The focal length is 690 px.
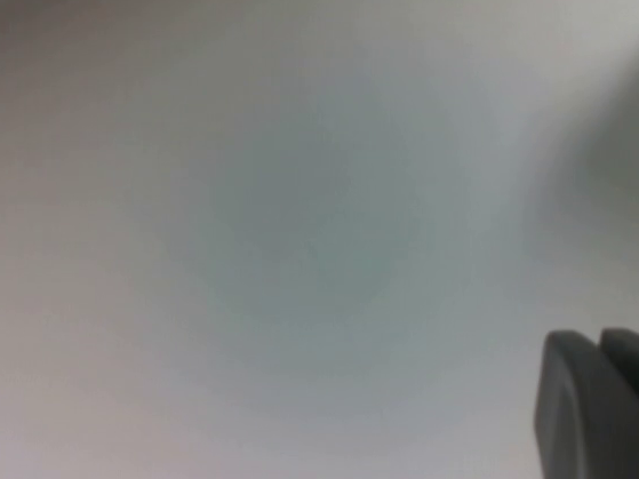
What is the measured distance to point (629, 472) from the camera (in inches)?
2.88

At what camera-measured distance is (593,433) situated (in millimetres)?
82

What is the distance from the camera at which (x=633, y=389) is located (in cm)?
9.5

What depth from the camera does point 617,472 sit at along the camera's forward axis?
2.89 inches

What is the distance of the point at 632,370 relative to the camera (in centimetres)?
9.9

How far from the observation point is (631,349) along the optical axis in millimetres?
106

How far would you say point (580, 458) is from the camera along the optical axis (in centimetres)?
7.7

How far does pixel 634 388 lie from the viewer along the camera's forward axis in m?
0.095

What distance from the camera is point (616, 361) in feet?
0.333
